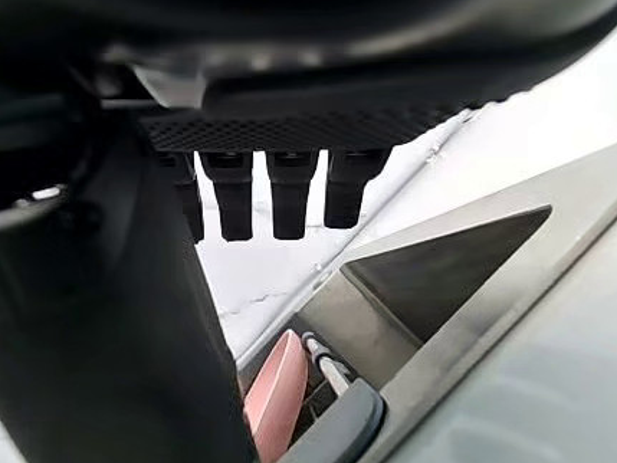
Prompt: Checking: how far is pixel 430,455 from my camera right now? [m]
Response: About 0.088 m

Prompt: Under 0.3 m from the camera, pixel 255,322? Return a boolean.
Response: False

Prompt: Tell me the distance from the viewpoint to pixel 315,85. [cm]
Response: About 5.6 cm

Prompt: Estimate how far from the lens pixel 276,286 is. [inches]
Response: About 22.6 in

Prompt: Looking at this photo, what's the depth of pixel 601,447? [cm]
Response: About 7.1 cm

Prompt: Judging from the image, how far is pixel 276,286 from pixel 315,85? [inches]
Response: About 20.8 in

